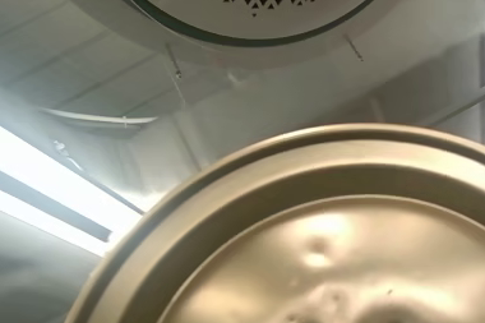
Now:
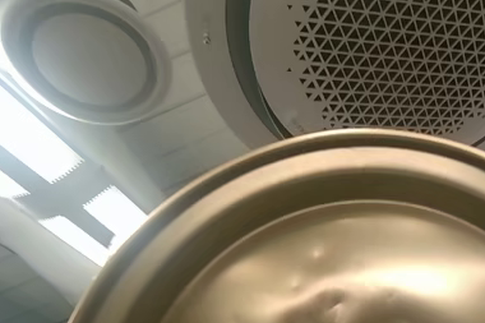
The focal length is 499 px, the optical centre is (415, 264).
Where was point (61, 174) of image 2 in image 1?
out of view
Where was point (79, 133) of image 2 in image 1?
out of view
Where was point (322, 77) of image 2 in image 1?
out of view
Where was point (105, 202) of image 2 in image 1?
out of view
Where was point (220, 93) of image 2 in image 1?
out of view
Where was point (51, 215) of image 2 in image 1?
out of view
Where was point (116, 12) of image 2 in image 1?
out of view
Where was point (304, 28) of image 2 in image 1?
out of view
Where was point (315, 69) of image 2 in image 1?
out of view
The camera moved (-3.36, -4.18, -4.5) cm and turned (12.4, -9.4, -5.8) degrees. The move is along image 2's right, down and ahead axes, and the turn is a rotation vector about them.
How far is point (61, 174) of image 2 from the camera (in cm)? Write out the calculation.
Match in image 1: out of view, so can't triangulate
Depth by eye ≈ 132.0 cm
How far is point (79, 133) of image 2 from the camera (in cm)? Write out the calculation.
Match in image 1: out of view, so can't triangulate
Depth by eye ≈ 138.9 cm
